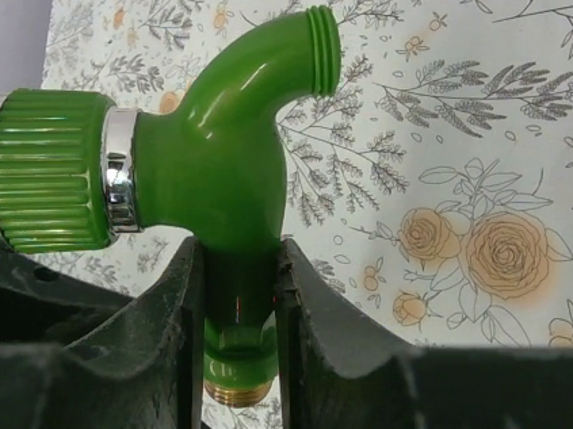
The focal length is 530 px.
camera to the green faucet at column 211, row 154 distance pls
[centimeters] About 11.6 cm from the camera.
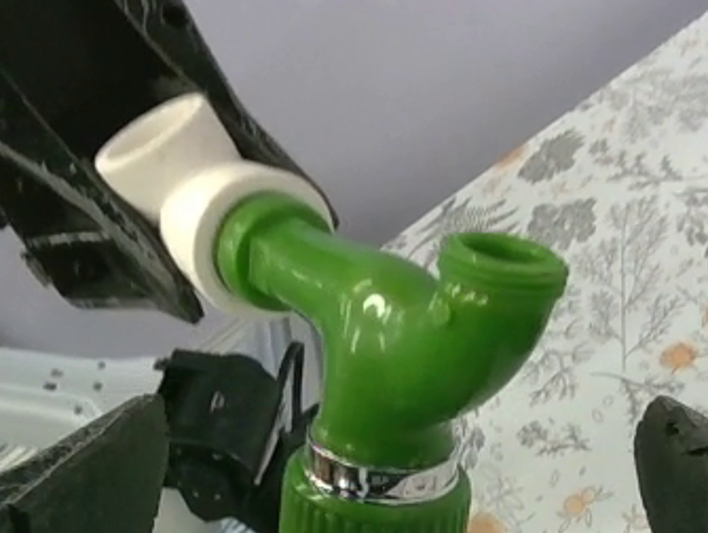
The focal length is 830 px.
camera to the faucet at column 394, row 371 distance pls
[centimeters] About 13.9 cm from the camera.
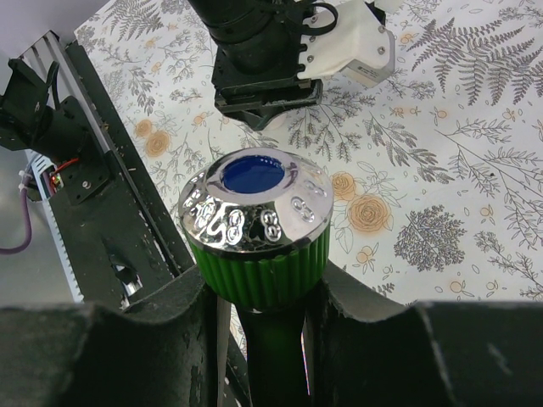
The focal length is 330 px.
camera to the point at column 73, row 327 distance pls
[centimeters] About 3.4 cm from the camera.
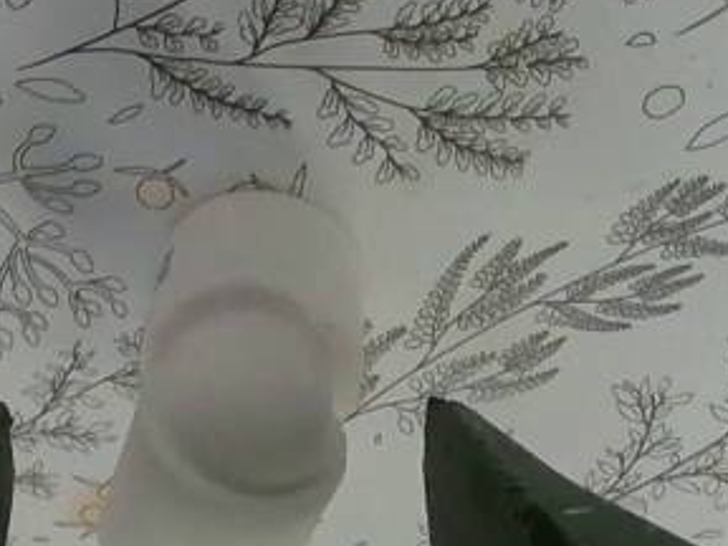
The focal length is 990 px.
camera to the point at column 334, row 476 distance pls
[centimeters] About 14.9 cm from the camera.
